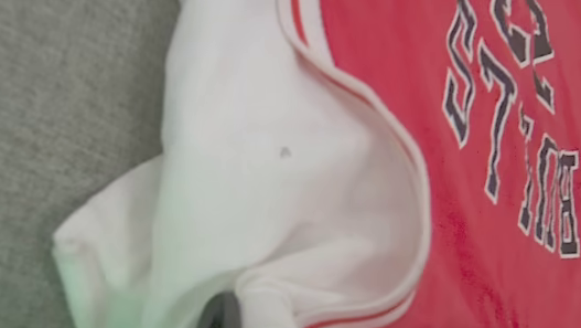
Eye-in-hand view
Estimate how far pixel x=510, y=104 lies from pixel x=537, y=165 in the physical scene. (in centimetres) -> Roughly 3.7 cm in a straight line.
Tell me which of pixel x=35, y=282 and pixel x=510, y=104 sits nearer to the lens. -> It's pixel x=35, y=282.
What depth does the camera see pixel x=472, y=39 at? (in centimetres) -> Approximately 24.5 cm.
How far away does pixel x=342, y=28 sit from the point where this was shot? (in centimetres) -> Somewhere near 17.0 cm.
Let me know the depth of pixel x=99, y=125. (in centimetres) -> Maybe 11.8 cm.
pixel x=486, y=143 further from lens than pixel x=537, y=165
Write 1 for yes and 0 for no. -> 0
